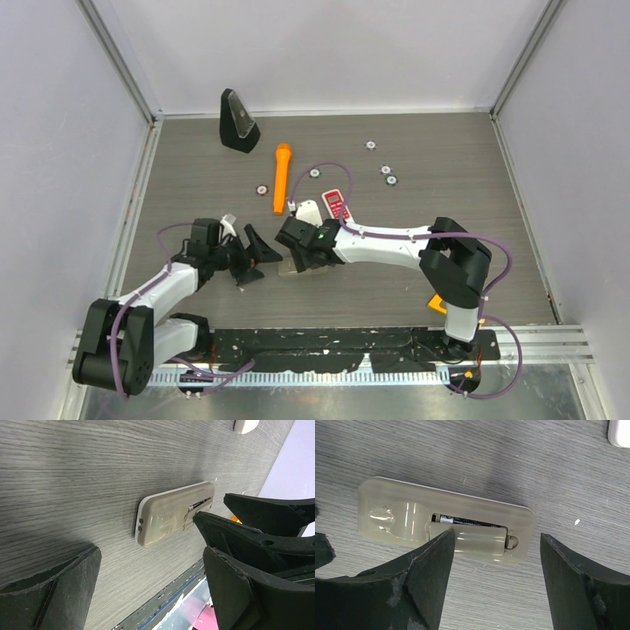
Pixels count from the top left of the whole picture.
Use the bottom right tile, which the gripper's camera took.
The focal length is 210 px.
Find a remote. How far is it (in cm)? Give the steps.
Position in the image: (391, 513)
Endpoints: (357, 504), (530, 540)
Apparent size = √((530 - 357)² + (540 - 504)²) = 177 px
Real size ≈ 12.9 cm
Depth = focal length × real size / apparent size = 210 × 12.9 / 177 = 15.3 cm
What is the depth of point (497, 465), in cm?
16.2
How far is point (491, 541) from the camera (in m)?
0.154
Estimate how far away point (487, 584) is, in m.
0.200
